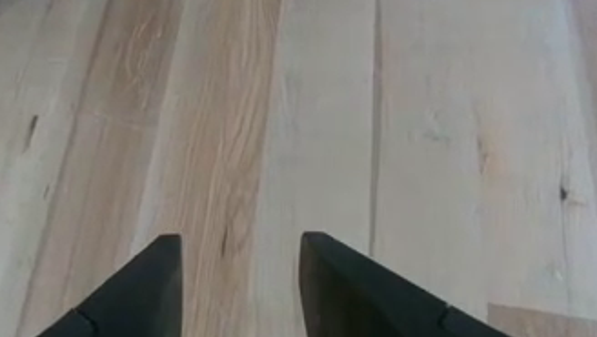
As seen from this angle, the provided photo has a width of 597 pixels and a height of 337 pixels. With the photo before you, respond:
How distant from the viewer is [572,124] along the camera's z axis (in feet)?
0.89

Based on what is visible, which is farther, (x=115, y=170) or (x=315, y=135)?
(x=315, y=135)

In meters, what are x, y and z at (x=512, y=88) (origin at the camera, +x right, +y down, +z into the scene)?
(0.091, -0.035, 0.275)

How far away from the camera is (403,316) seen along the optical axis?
0.08 m

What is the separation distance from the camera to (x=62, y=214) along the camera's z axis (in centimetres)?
21.2

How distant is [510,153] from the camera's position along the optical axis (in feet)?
0.85

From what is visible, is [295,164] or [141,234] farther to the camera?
[295,164]

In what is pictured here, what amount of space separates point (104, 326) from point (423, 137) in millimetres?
206

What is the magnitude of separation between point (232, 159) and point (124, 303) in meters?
0.16

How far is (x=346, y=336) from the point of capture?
0.09 metres

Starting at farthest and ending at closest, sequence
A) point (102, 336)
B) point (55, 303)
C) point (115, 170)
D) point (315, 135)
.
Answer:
1. point (315, 135)
2. point (115, 170)
3. point (55, 303)
4. point (102, 336)

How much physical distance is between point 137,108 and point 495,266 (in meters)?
0.15

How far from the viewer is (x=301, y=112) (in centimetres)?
25.0

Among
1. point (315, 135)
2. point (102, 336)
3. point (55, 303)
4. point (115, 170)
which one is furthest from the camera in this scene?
point (315, 135)

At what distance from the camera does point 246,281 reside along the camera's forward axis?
0.22 metres

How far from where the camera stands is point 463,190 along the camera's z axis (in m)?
0.25

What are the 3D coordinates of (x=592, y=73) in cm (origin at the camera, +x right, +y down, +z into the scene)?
(12.8, -4.2, 28.6)

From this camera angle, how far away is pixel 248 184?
23.2 cm

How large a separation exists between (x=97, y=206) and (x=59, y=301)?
3.8 centimetres

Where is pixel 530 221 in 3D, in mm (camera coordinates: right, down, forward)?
(88, 20, 248)

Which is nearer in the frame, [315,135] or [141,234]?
[141,234]

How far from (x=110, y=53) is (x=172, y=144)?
52 millimetres
